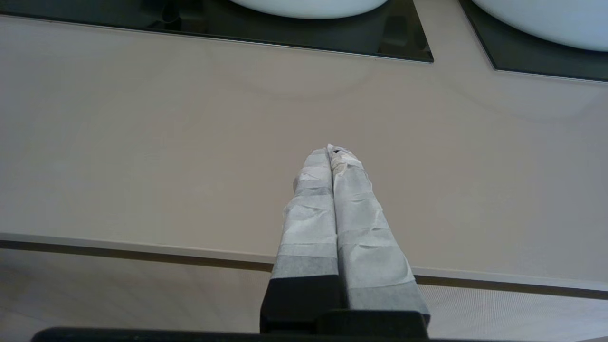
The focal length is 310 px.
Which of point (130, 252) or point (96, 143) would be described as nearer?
point (130, 252)

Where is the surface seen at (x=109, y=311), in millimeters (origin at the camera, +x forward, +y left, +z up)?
(230, 150, -106)

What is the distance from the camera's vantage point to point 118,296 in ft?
0.74

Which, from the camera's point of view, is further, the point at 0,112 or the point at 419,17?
the point at 419,17

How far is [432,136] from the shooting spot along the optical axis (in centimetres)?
31.0

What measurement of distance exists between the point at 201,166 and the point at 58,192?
0.370 ft

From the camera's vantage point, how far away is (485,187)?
10.91 inches

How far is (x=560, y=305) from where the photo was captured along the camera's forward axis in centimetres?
23.3

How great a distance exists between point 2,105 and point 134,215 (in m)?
0.20

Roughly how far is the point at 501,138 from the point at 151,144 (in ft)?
1.14

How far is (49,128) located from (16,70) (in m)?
0.11

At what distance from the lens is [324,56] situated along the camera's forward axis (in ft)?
1.24

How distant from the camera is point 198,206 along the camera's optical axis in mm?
246

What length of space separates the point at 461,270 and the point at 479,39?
1.162 ft

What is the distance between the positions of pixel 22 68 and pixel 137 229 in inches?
10.14

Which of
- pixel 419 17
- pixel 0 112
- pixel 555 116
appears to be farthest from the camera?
pixel 419 17

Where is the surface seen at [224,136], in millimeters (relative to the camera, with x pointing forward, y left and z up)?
(291, 77, 34)

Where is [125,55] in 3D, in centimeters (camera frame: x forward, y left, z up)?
(35.3, 21.0, 13.6)

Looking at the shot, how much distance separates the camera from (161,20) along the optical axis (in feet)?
1.30

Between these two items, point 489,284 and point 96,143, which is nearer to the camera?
point 489,284

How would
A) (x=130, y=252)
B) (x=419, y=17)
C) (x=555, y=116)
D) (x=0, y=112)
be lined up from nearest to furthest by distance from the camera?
(x=130, y=252) < (x=0, y=112) < (x=555, y=116) < (x=419, y=17)

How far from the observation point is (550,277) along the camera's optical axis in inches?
9.16

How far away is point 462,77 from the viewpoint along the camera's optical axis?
14.68 inches
